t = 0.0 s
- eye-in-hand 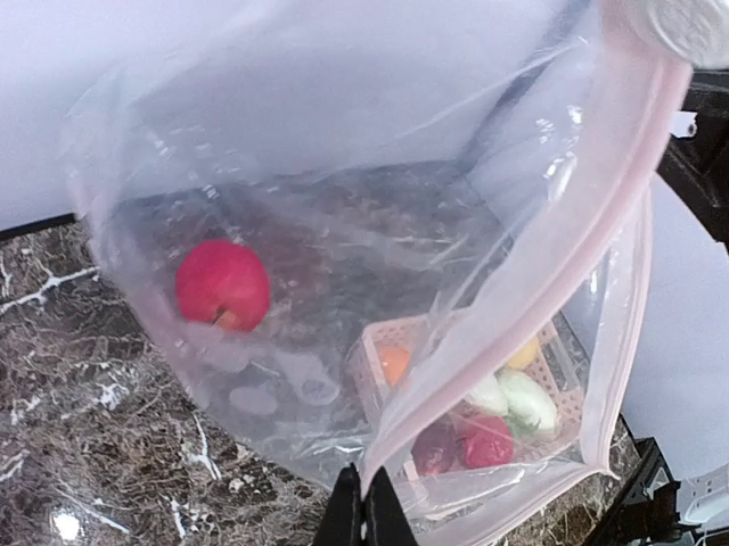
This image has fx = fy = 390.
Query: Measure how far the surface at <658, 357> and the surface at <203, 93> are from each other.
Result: 33.6 in
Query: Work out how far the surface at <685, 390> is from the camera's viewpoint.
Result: 20.3 in
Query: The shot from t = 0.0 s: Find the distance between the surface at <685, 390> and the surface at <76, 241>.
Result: 39.5 in
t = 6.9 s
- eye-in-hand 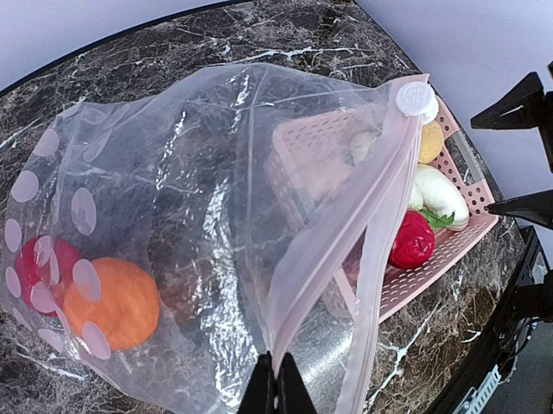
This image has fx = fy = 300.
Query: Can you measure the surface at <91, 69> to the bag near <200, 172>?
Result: 8.8 in
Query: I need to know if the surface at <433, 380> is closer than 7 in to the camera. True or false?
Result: false
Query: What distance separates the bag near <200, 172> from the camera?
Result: 12.8 in
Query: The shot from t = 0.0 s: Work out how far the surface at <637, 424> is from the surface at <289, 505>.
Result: 27.3 in
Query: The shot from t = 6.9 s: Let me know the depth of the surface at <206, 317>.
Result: 11.2 in
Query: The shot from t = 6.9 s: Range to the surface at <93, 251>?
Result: 10.4 in
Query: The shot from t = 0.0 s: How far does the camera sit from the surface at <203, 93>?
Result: 16.9 in
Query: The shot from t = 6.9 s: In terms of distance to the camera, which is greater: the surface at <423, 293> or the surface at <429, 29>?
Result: the surface at <429, 29>
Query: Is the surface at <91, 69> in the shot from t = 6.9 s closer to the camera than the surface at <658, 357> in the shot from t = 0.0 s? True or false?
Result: true
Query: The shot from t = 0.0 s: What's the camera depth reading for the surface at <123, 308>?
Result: 15.6 in
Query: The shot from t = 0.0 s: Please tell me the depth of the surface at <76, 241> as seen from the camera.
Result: 16.2 in
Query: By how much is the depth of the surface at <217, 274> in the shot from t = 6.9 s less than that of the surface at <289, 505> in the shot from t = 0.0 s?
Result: 1.8 in
